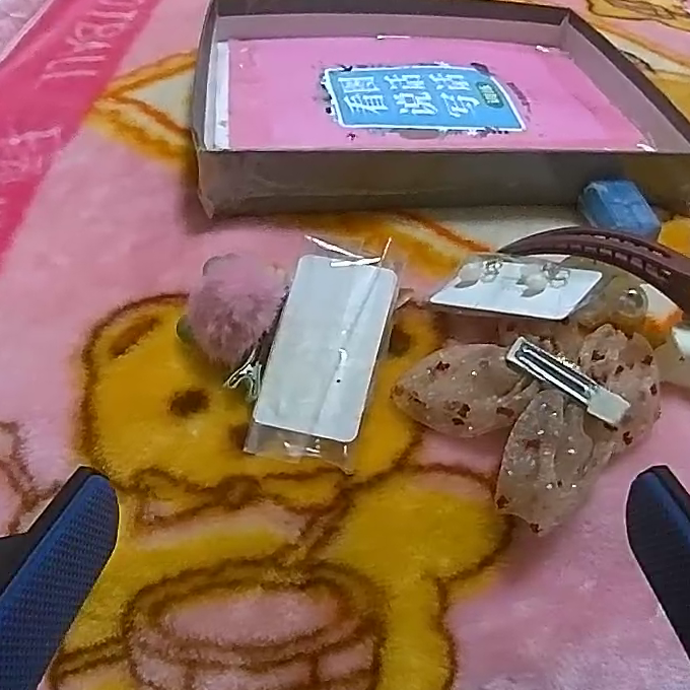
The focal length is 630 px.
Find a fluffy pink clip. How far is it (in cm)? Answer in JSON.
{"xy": [236, 302], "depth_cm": 22.4}
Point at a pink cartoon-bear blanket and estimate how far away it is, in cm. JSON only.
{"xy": [293, 641], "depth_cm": 19.0}
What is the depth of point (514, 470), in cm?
20.1
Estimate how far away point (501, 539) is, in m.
0.210
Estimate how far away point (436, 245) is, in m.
0.304
